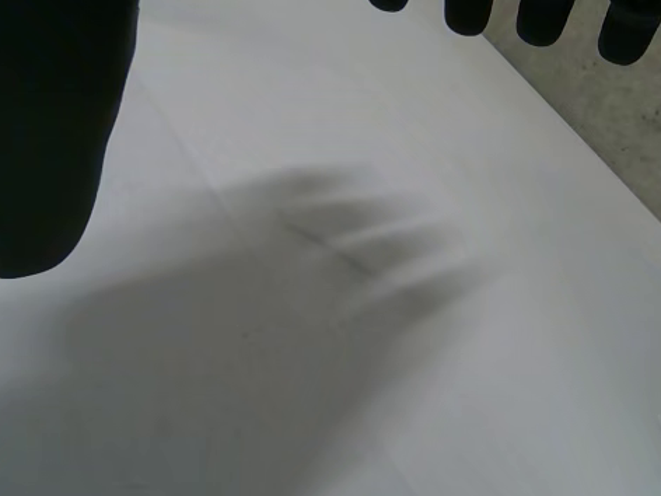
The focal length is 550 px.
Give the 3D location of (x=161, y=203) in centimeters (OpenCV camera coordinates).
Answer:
(-5.5, -1.4, 18.3)

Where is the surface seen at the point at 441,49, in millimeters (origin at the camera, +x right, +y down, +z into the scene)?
(103, -184, 499)

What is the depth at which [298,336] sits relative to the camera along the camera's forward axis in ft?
0.589

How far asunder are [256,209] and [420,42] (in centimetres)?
32.8

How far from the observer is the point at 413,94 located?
0.376 metres

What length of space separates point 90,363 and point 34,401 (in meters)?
0.015

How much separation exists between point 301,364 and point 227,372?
25mm

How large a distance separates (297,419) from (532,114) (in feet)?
1.579

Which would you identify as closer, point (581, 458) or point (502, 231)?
point (581, 458)

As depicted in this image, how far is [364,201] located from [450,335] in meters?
0.072

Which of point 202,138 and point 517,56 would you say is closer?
point 202,138

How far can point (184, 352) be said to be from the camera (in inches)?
6.04

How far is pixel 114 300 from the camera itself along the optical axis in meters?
0.151

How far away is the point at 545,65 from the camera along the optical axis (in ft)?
2.078

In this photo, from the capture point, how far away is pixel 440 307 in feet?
0.764

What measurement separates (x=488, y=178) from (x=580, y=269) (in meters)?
0.083

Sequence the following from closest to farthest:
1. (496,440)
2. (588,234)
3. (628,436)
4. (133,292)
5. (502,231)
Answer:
(133,292)
(496,440)
(628,436)
(502,231)
(588,234)

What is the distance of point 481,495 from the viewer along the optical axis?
0.588 ft

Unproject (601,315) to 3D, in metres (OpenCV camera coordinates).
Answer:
(0.161, 0.040, 0.318)

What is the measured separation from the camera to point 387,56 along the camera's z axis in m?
0.393

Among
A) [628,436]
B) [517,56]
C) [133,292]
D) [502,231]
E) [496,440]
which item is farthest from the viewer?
[517,56]

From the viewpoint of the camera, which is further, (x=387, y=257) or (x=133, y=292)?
(x=387, y=257)

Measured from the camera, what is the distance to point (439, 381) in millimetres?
203
